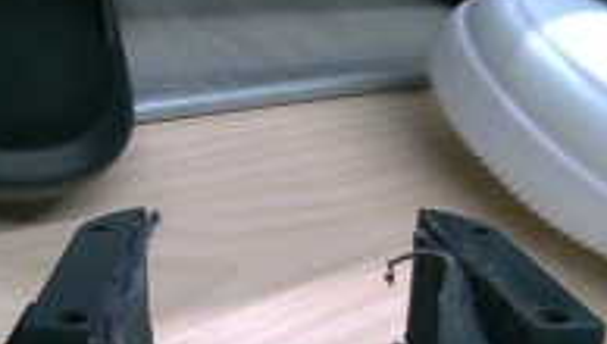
Input: Is pixel x=264, y=223 at less than 60 cm from the camera? Answer in JSON.
Output: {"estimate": true}
Input: Is pixel x=183, y=236 at less than 10 cm from the camera? Answer in JSON.
Output: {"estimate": false}
Input: Is pixel x=229, y=207 at less than 40 cm from the camera? Answer in JSON.
Output: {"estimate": true}
Input: Is pixel x=577, y=145 at less than 50 cm from the camera? Answer in JSON.
Output: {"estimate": true}
Input: Is pixel x=164, y=151 at less than 20 cm from the camera? Answer in JSON.
Output: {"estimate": false}
Input: Is pixel x=586, y=339 at less than 18 cm from the camera? Answer in JSON.
Output: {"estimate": true}
Input: Is pixel x=358, y=79 more than 20 cm from where the picture was taken? Answer in JSON.
Output: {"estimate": true}
Input: How far apart are pixel x=586, y=339 and pixel x=358, y=79 in real space, point to point (cm)? Answer in JSON.
Output: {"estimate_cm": 28.7}
